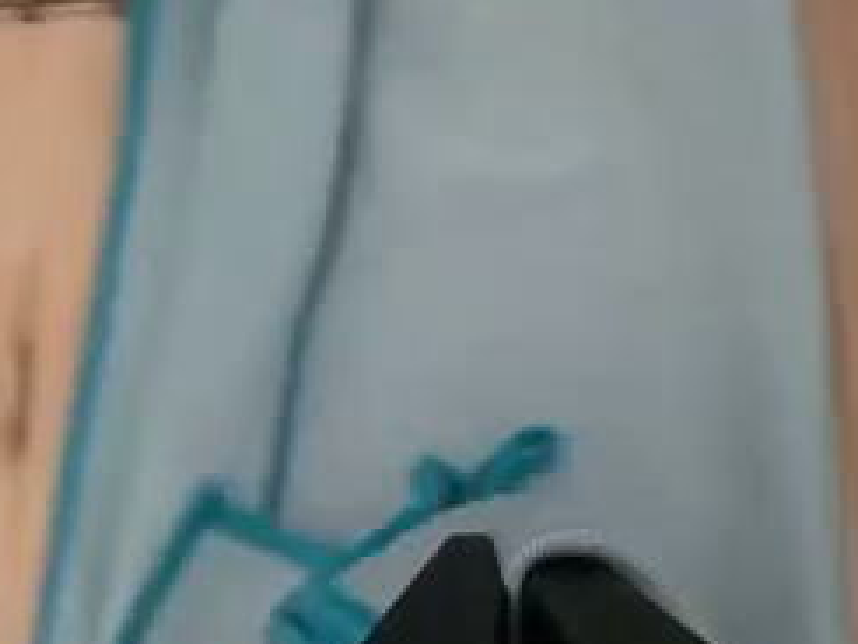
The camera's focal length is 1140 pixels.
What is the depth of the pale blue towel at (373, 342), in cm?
24.6
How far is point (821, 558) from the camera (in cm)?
21.1
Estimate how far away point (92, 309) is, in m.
0.263
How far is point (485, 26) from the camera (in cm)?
26.8
